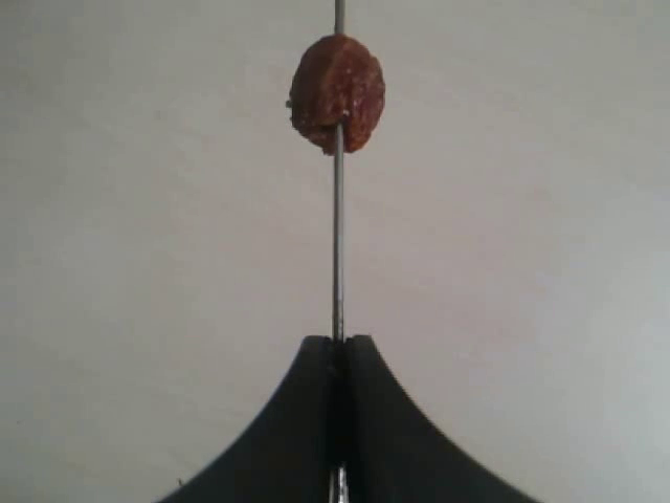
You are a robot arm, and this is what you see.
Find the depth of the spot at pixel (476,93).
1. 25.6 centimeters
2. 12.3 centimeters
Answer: 1. 25.6 centimeters
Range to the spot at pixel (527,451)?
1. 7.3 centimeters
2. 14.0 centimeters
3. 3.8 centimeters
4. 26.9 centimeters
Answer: 4. 26.9 centimeters
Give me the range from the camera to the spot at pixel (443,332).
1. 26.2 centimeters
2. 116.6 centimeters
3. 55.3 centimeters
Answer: 1. 26.2 centimeters
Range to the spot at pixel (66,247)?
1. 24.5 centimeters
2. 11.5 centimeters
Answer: 1. 24.5 centimeters
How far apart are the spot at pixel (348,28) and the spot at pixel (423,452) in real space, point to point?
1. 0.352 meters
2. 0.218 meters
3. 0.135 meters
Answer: 2. 0.218 meters
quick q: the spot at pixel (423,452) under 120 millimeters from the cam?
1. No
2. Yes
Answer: 2. Yes
